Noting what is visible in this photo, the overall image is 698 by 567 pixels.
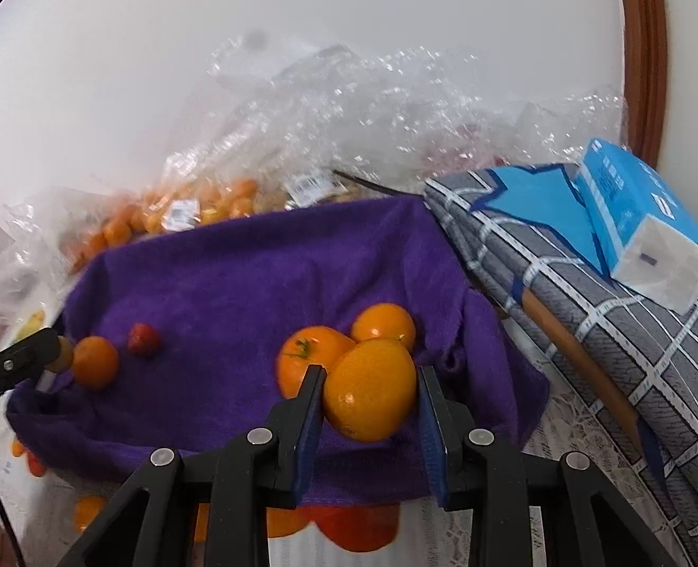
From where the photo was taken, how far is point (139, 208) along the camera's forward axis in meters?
0.374

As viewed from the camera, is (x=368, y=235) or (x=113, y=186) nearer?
(x=368, y=235)

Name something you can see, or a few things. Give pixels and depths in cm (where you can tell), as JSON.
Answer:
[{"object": "blue tissue pack", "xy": [640, 228], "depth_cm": 13.3}, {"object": "orange", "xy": [95, 362], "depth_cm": 16.7}, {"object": "folded grey checked cloth", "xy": [656, 355]}, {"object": "towel", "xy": [259, 281], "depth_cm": 24.7}, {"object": "yellow-orange fruit", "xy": [370, 392], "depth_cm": 9.7}]

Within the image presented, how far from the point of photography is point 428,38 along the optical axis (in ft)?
1.013

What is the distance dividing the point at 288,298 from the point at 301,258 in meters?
0.047

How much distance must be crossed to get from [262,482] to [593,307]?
0.508 feet

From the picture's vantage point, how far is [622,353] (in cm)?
10.5

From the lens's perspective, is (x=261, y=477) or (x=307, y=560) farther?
(x=307, y=560)

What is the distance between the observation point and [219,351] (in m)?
0.195

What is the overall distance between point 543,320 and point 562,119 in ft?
1.136

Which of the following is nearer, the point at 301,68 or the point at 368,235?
the point at 368,235

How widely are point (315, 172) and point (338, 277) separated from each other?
5.36 inches

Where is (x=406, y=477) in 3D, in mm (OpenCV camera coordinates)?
(23, 82, 119)

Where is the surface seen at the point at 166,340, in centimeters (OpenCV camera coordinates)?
(-13.4, 4.0, 20.8)

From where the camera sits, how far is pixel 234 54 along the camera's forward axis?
0.318 metres

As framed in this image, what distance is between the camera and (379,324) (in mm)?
158

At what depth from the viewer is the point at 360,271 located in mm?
226

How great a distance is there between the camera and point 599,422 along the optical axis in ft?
0.389
